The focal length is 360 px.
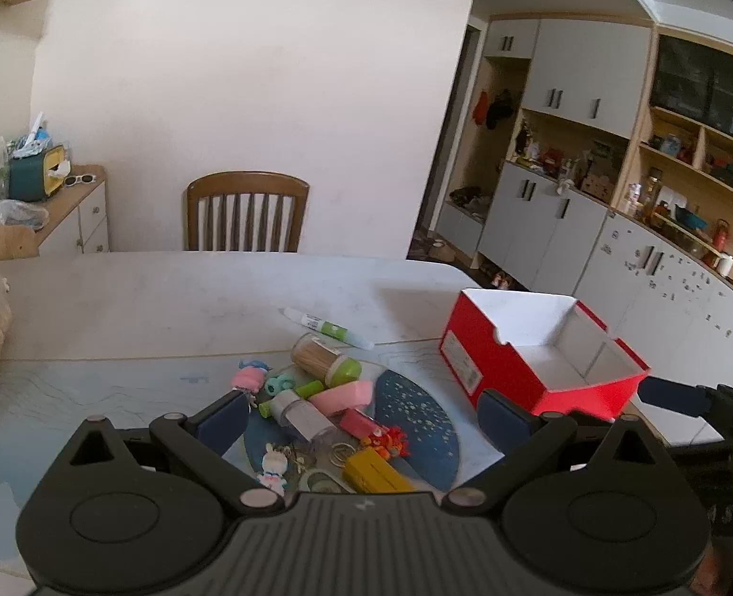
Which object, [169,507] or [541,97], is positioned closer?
[169,507]

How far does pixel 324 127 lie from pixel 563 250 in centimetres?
172.9

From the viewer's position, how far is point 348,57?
1.079 metres

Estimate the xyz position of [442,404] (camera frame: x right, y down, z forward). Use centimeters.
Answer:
(9.9, 13.8, 44.2)

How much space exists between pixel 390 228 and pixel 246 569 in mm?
1562

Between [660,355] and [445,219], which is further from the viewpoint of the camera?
[445,219]

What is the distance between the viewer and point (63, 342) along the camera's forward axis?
1.167ft

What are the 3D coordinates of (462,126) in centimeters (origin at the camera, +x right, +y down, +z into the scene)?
(86.9, -156.0, 287.5)

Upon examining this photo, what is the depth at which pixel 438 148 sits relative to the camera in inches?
122.55

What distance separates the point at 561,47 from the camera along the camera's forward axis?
5.836ft

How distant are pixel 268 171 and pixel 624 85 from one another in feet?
6.979

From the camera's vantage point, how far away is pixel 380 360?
0.496 m

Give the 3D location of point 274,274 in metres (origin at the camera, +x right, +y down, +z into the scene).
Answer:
(-0.169, -0.044, 0.640)

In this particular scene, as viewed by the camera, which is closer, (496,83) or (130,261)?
(130,261)

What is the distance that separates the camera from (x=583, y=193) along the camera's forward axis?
191.0 cm

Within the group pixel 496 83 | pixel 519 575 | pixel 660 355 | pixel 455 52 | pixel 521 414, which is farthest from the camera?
pixel 496 83

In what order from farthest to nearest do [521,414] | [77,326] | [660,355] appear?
[660,355], [77,326], [521,414]

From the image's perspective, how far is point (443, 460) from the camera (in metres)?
0.361

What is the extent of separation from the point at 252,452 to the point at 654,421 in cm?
218.0

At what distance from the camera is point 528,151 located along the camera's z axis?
245.2 cm

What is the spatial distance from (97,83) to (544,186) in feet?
8.465

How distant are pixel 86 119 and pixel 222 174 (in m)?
0.581

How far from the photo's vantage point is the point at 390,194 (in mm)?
1458
